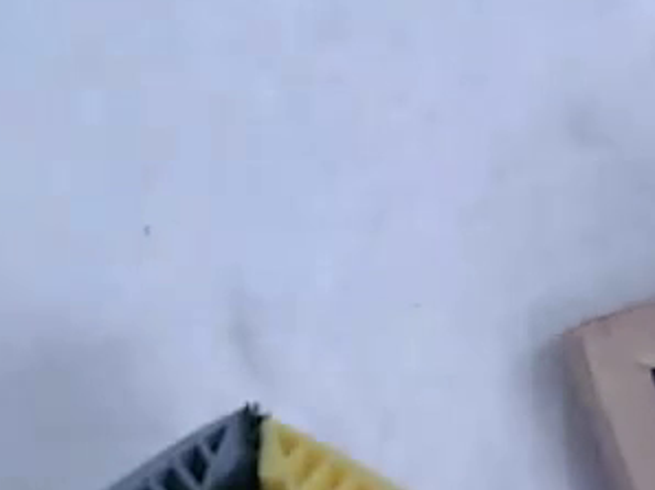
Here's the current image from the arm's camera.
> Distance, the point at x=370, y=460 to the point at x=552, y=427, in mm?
Measured in 3D, the distance from the point at x=370, y=460 to the point at x=552, y=427 is 30 millimetres.
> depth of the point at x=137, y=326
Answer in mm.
The range from the camera to the point at x=137, y=326 is 163 millimetres.
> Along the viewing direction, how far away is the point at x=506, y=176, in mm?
From the lens, the point at x=506, y=176 is about 169 millimetres away.
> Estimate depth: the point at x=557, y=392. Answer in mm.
The camera sees the point at x=557, y=392 at a depth of 162 millimetres.
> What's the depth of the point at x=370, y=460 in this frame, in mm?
The picture puts the point at x=370, y=460 at a depth of 160 millimetres.
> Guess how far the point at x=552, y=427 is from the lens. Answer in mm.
The z-distance from the camera to the point at x=552, y=427 is 161 millimetres.
